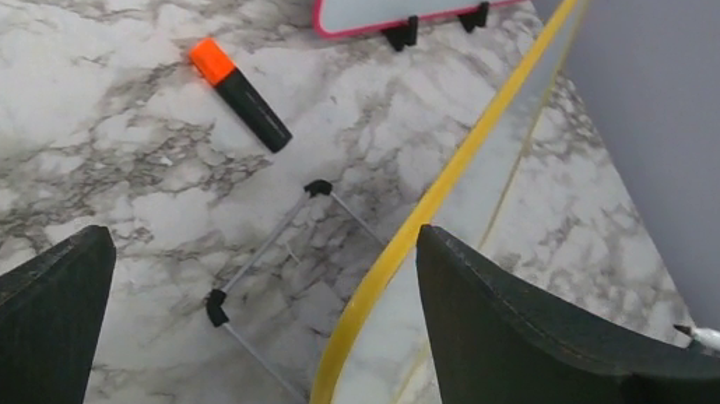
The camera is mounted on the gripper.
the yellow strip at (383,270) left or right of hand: right
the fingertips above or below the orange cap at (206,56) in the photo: below
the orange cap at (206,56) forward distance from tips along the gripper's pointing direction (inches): 11.2
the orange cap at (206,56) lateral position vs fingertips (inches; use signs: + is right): -2.2
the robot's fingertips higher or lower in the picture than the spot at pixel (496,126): lower
